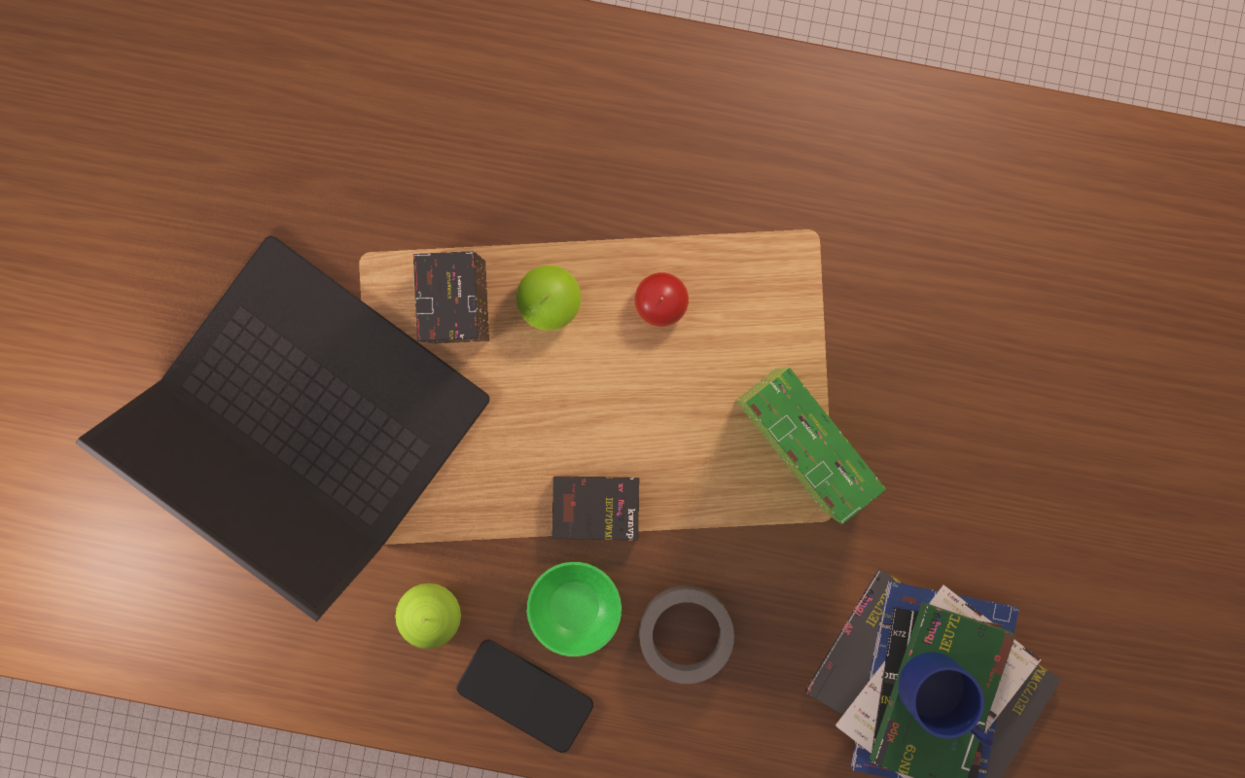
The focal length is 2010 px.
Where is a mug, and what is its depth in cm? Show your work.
Position in the image: (942, 696)
Opposite edges: (908, 662), (990, 745)
Apparent span = √((990 − 908)² + (745 − 662)²) = 117 px
Physical span ≈ 12.1 cm
Distance from the camera = focal length × physical span ÷ apparent span = 2010 × 12.1 ÷ 117 = 207.9 cm
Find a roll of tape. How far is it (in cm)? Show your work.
Position in the image: (702, 666)
Opposite edges: (686, 585), (686, 683)
Apparent span = 683 − 585 = 98 px
Physical span ≈ 10.7 cm
Distance from the camera = focal length × physical span ÷ apparent span = 2010 × 10.7 ÷ 98 = 219.5 cm
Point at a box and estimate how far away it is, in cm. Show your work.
Position in the image: (450, 298)
Opposite edges: (449, 252), (453, 342)
Apparent span = √((453 − 449)² + (342 − 252)²) = 90 px
Physical span ≈ 9.4 cm
Distance from the camera = focal length × physical span ÷ apparent span = 2010 × 9.4 ÷ 90 = 209.9 cm
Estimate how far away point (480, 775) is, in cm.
296.7
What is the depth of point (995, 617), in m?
2.211
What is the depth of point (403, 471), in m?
2.242
